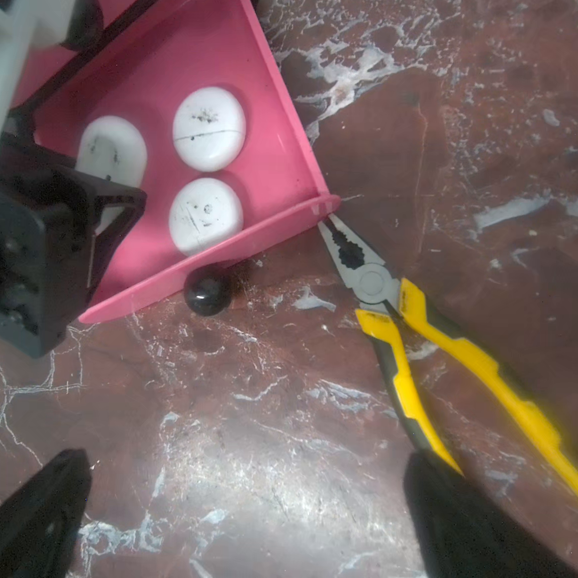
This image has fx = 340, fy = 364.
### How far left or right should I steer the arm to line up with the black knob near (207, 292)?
2.2 cm left

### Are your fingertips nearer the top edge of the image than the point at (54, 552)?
yes

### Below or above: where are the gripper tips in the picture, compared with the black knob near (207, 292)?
below

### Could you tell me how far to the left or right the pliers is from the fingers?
7.7 cm right

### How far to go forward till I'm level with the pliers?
9.3 cm

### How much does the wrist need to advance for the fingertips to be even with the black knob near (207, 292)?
10.9 cm

